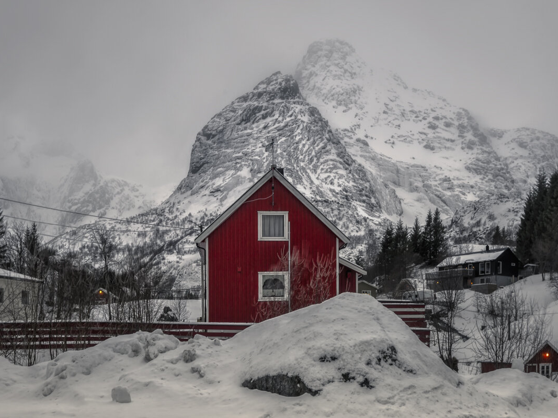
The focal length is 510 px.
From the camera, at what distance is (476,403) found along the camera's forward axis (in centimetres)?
808

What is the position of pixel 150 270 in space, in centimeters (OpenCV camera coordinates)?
(-936, 454, 3702)

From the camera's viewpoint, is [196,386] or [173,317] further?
[173,317]

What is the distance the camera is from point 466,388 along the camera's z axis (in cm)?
848

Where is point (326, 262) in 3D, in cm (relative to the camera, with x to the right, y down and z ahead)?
(231, 264, 2492)

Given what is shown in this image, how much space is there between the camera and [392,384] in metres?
8.11

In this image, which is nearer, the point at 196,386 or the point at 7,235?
the point at 196,386

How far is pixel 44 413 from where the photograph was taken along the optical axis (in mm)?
7447

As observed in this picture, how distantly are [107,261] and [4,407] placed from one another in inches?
1747

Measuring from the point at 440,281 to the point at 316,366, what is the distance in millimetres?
57416

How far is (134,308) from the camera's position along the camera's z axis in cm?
1920

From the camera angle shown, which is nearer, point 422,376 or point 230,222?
point 422,376

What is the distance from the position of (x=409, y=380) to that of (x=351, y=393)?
41.4 inches

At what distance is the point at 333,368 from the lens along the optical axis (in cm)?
836

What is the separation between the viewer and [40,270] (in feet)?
54.3

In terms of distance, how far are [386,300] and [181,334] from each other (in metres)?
10.2

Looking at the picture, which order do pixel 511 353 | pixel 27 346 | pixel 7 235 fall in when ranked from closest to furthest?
pixel 27 346
pixel 511 353
pixel 7 235

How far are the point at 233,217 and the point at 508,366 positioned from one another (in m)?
14.0

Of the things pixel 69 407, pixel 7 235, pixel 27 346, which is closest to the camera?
pixel 69 407

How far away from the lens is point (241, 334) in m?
11.0

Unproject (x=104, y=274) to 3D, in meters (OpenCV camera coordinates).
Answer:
(-12.85, 4.84, 37.27)

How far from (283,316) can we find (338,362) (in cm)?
259

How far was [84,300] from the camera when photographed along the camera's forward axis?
19136 millimetres
